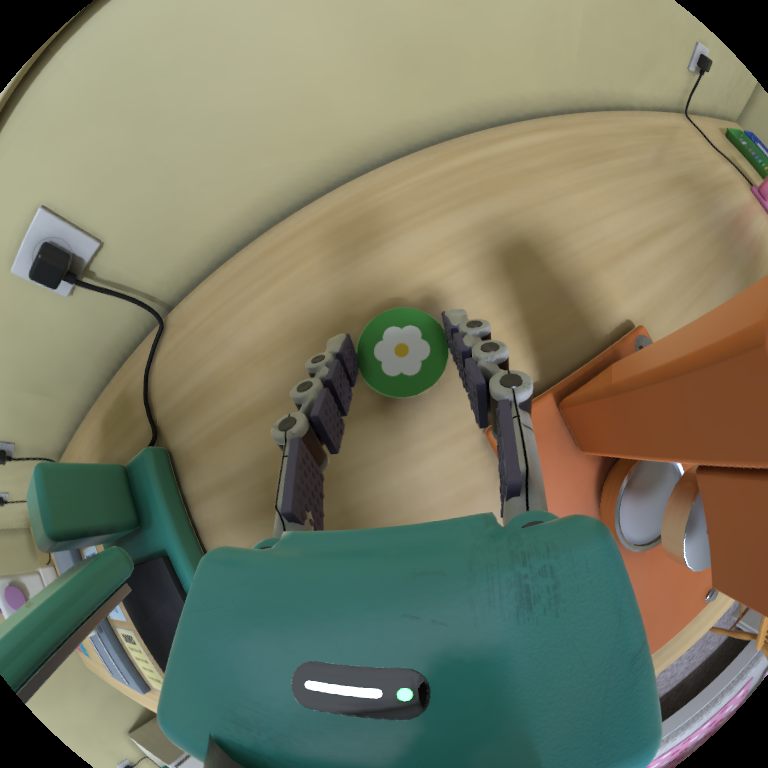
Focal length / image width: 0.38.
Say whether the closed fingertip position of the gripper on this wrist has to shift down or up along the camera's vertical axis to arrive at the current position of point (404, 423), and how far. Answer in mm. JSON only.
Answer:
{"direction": "down", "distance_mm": 43}

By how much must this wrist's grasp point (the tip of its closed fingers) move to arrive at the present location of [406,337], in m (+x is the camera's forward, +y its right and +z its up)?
(0.017, 0.005, 0.012)

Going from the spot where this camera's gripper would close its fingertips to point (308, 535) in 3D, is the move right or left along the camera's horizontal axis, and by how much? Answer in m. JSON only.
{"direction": "left", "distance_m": 0.023}

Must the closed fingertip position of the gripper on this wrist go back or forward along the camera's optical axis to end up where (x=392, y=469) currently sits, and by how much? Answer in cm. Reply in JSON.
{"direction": "forward", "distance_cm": 4.9}

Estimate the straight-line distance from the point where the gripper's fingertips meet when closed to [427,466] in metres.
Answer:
0.09

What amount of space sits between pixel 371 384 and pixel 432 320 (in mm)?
51

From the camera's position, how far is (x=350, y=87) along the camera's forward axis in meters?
0.16

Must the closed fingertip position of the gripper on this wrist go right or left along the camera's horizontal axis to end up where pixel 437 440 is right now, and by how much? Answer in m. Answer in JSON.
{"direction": "right", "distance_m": 0.029}

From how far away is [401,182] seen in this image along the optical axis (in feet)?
0.79

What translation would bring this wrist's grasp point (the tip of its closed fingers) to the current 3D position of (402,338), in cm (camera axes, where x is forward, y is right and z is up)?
(1.8, 0.3, 1.1)

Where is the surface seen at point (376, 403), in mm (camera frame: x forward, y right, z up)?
(208, -5, -14)

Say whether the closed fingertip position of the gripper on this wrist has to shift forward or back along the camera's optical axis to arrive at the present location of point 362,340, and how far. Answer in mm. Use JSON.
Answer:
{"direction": "forward", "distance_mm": 23}

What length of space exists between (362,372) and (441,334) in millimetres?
51

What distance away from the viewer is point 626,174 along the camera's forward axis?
19.1 centimetres

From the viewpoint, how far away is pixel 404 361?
0.538 feet

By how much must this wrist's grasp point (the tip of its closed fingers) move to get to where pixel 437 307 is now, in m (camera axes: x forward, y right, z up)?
(0.062, 0.032, 0.042)

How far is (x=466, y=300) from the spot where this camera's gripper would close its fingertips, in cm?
9.3

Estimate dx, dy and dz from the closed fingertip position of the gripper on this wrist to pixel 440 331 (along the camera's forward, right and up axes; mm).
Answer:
(14, 24, 15)

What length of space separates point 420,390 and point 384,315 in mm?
51

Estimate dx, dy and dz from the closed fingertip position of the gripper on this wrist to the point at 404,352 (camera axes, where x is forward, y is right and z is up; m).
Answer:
(0.016, 0.004, 0.003)
